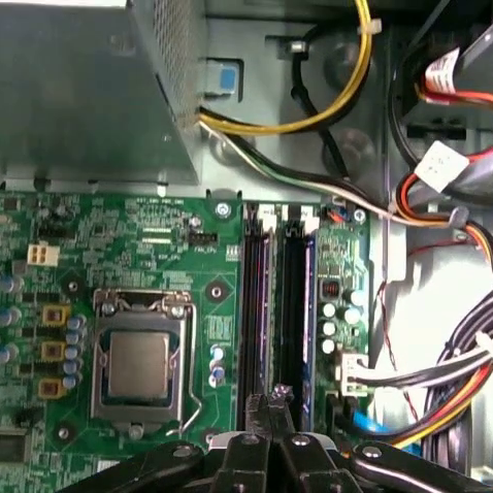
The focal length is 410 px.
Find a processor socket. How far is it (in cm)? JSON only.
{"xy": [139, 364], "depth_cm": 20.5}
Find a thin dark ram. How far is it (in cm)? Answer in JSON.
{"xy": [295, 306], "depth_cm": 20.6}
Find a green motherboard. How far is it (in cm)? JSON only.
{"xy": [172, 257], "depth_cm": 21.5}
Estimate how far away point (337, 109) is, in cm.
17.6
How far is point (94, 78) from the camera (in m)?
0.107
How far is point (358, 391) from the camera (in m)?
0.188
